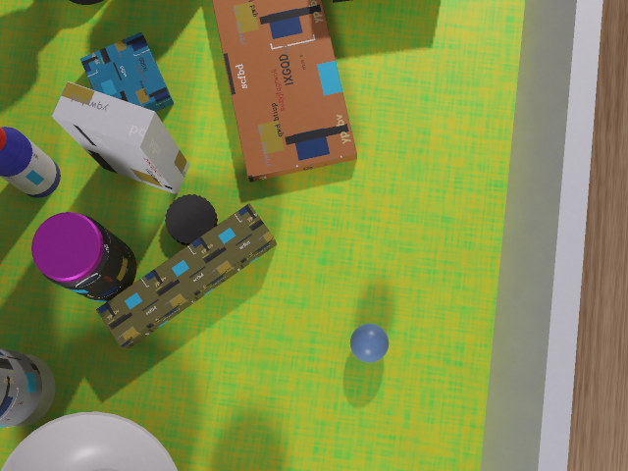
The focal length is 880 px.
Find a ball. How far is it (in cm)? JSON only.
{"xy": [369, 342], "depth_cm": 87.9}
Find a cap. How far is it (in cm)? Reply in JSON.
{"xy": [189, 218], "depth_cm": 94.0}
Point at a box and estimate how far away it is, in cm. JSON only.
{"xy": [122, 136], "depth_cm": 79.5}
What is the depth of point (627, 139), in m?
1.875
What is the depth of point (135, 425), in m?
0.851
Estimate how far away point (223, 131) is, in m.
0.974
